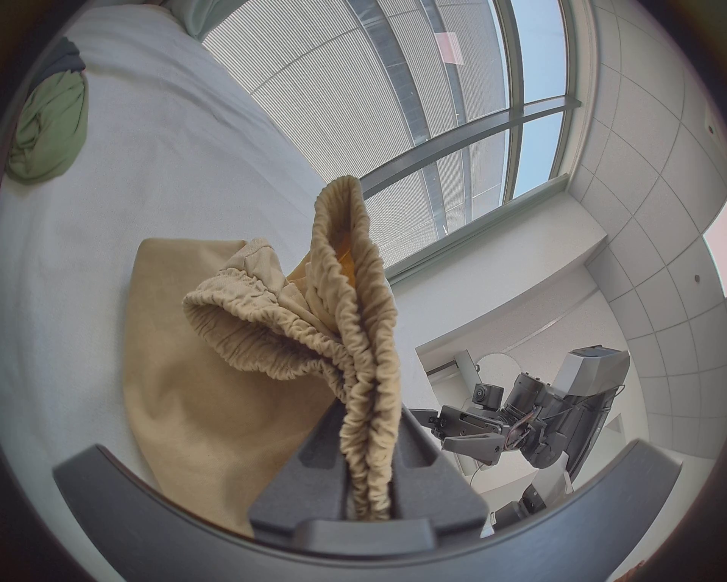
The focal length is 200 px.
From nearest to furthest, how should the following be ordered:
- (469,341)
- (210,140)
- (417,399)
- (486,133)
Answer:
(210,140)
(417,399)
(486,133)
(469,341)

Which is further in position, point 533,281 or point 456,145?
point 533,281

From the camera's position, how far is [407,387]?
1.870 ft

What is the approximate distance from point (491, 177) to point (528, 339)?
196.7 centimetres

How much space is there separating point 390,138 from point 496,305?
5.651ft

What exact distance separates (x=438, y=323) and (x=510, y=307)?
0.95 metres

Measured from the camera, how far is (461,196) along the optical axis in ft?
5.32

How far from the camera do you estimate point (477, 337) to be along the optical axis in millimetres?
2258

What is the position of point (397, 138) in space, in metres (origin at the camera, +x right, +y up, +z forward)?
(0.229, 1.032, 1.107)

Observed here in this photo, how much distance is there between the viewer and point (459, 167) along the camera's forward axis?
1358mm

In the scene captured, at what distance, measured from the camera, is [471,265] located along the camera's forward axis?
1881 millimetres

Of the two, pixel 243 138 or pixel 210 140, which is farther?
pixel 243 138

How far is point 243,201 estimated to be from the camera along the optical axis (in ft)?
0.89

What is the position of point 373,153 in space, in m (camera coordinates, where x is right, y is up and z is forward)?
(0.069, 0.936, 1.164)

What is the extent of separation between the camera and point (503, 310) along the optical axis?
1.90 meters

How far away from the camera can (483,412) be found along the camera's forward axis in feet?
0.66

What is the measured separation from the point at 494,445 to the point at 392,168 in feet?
4.89

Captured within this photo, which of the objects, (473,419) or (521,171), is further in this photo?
(521,171)

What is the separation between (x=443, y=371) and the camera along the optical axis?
2299mm

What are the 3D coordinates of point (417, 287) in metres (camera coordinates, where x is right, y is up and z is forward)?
(0.577, 0.046, 2.069)

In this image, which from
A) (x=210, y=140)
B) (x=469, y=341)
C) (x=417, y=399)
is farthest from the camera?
(x=469, y=341)

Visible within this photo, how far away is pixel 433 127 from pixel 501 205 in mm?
1191

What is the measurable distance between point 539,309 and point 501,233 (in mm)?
1174
